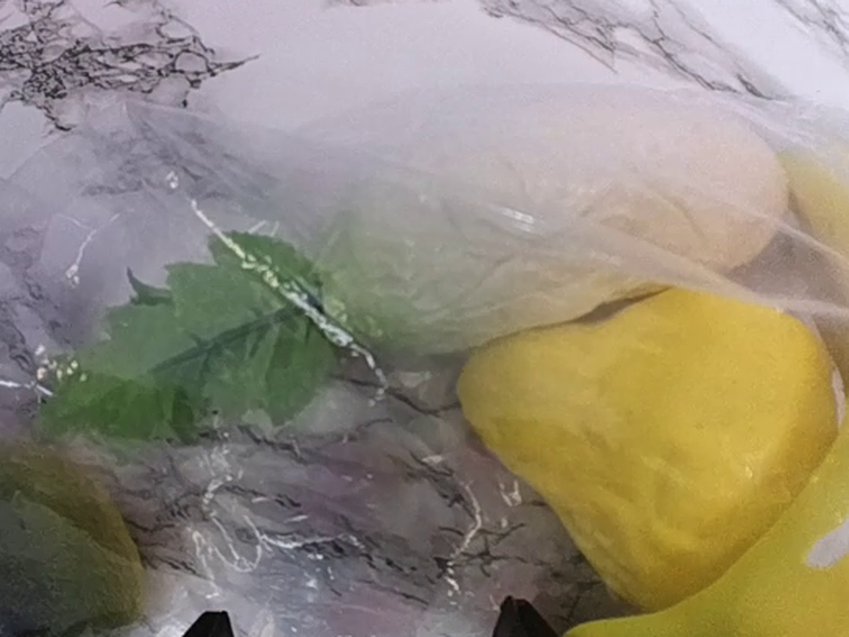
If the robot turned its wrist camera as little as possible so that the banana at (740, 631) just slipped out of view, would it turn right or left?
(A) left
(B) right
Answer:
A
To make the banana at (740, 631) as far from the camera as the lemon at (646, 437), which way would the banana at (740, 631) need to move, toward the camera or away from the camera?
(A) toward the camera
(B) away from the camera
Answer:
B
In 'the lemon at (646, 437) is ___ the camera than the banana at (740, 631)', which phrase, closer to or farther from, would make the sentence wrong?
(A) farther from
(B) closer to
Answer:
B
